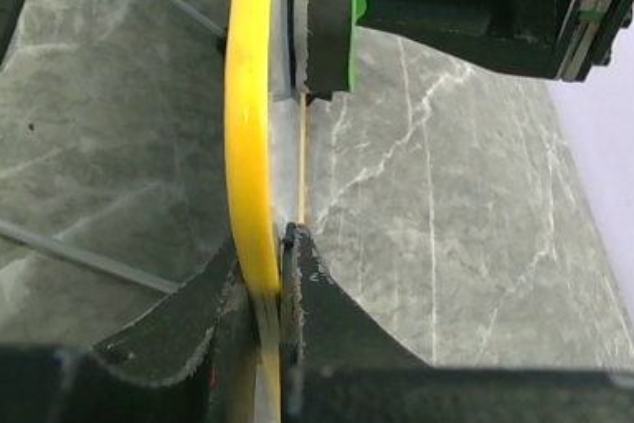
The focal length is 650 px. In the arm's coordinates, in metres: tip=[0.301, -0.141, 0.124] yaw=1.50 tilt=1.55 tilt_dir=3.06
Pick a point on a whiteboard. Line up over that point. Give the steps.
Whiteboard: at (251, 7)
Where the gripper would land: (30, 356)
Gap right in the image ≈ -0.049 m (measured in the arm's xy plane; from this camera angle, the point appears right of the landing spot)
Gap up in the image ≈ 0.000 m
Image right, in the arm's axes = (cos(yaw), sin(yaw)) = (cos(1.50), sin(1.50)) = (0.071, 0.997)
Image up, in the arm's axes = (-sin(yaw), cos(yaw)) = (-0.997, 0.071)
Move = gap right * image right + gap up * image up = -0.049 * (0.071, 0.997) + 0.000 * (-0.997, 0.071) = (-0.003, -0.049) m
Goal = tip + move = (0.301, -0.141) + (-0.003, -0.049) = (0.298, -0.190) m
Distance to move = sqrt((-0.003)^2 + (-0.049)^2) = 0.049 m
Lined up to begin with (within 0.02 m)? 0.049 >= 0.02, so no
